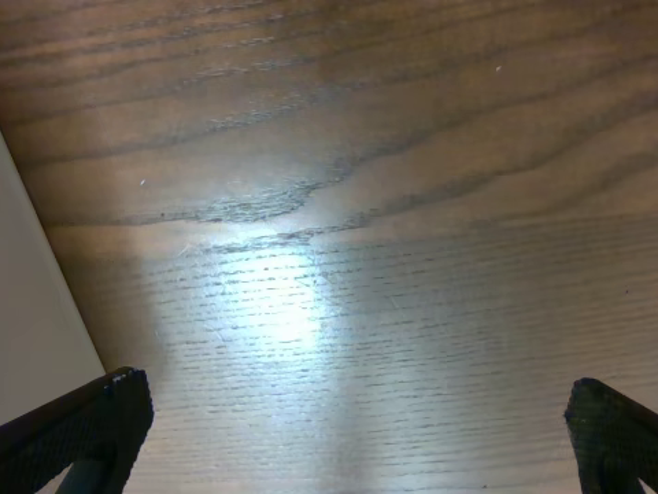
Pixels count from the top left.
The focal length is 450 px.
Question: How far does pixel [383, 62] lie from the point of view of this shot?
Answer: 6.0 inches

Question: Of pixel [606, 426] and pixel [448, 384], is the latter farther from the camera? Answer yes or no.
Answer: Yes

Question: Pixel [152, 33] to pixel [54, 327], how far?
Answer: 5.1 inches

